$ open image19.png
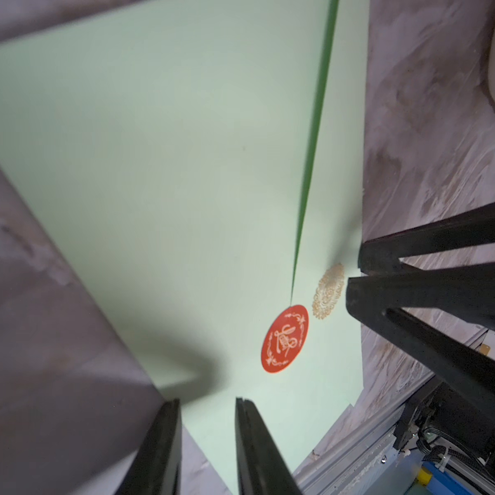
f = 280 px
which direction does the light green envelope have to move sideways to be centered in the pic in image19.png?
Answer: right
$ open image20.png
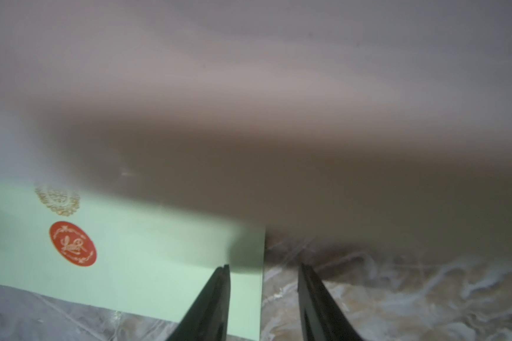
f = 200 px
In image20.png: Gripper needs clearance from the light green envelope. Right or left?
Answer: right
